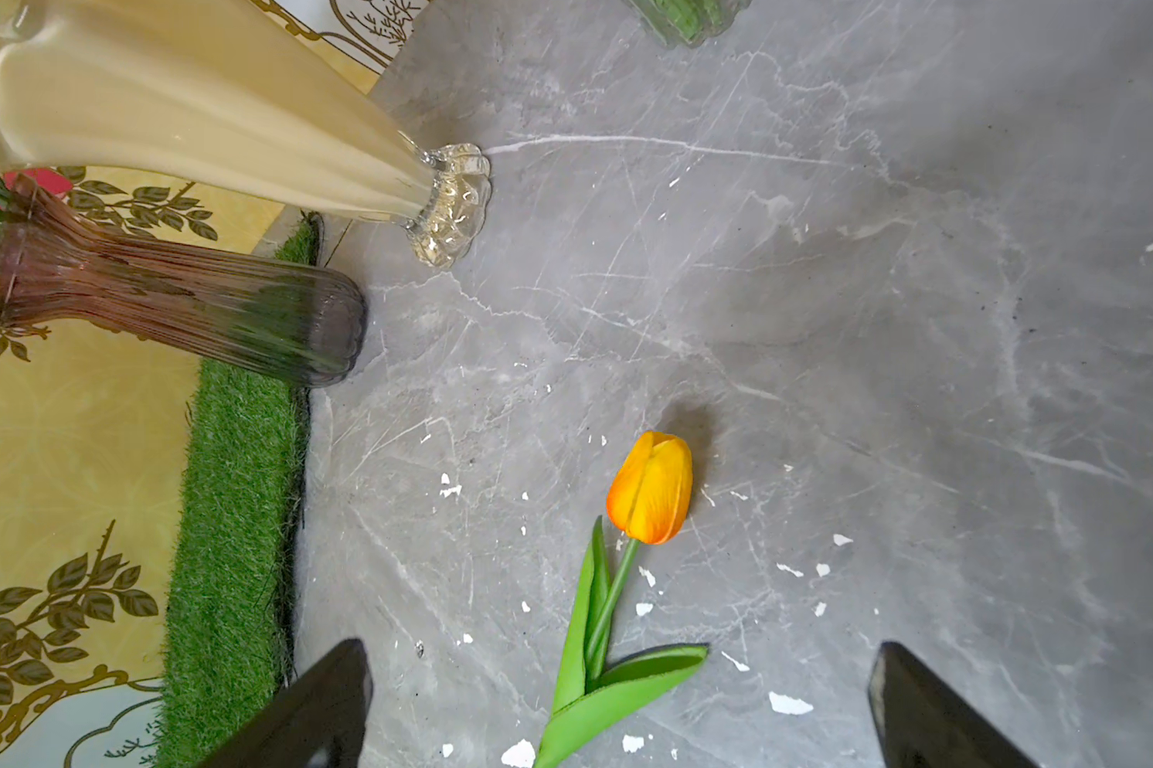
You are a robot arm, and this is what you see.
(1) How wide does the orange tulip measure?
Solution: Best guess: 0.032m.
(2) How far does the camera sit from the orange tulip?
Solution: About 0.221m from the camera.
